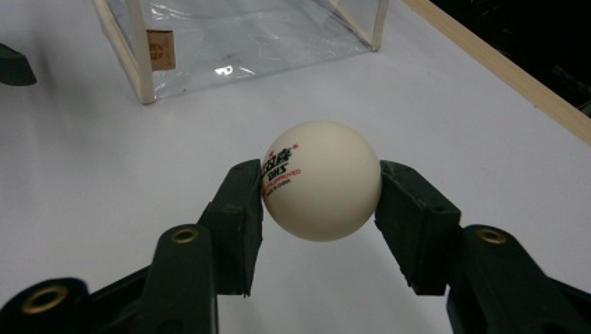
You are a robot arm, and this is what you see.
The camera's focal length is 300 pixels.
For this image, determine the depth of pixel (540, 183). ~25.6 cm
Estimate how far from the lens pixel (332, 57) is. ~31.5 cm
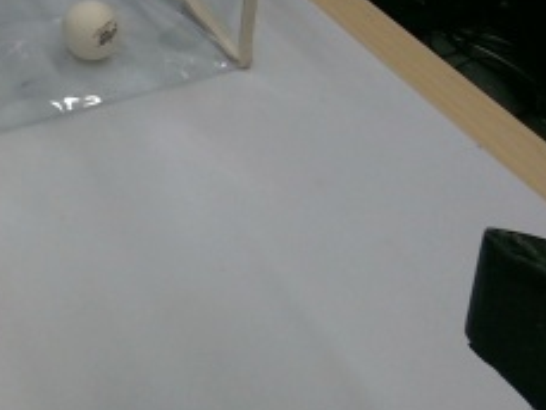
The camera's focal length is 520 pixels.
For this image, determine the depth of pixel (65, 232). ~26.1 cm
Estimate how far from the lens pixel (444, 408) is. ~26.4 cm
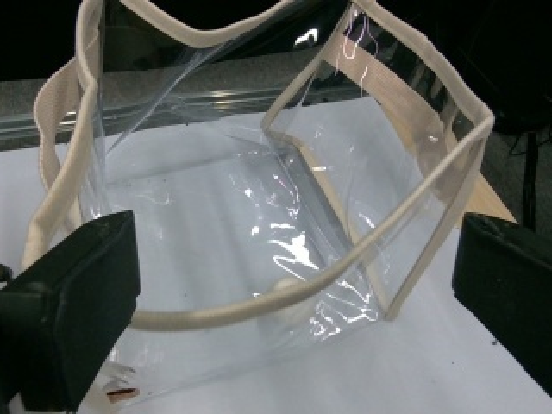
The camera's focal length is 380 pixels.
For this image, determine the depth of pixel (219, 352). ~30.1 cm
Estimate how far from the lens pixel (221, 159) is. ~40.2 cm
